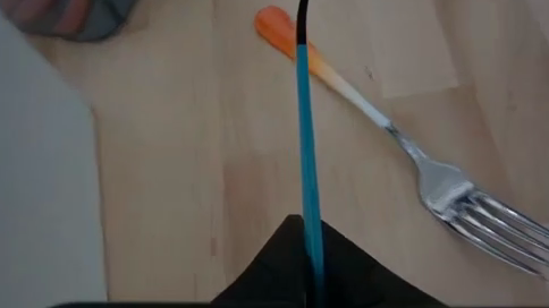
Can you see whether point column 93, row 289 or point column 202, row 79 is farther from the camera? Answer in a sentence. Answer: Point column 202, row 79 is the farther one.
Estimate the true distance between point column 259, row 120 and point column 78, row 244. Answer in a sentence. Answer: I'd say 11.0 cm.
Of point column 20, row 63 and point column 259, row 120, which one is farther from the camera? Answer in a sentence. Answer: Point column 259, row 120 is farther.
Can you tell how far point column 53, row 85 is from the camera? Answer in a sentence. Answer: The camera is 18.5 cm from point column 53, row 85.
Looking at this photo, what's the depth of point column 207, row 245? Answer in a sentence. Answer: Its depth is about 18.6 cm.
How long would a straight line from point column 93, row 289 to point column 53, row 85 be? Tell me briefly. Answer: 10.3 cm
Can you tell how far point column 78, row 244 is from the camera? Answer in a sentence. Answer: The depth is 16.8 cm.
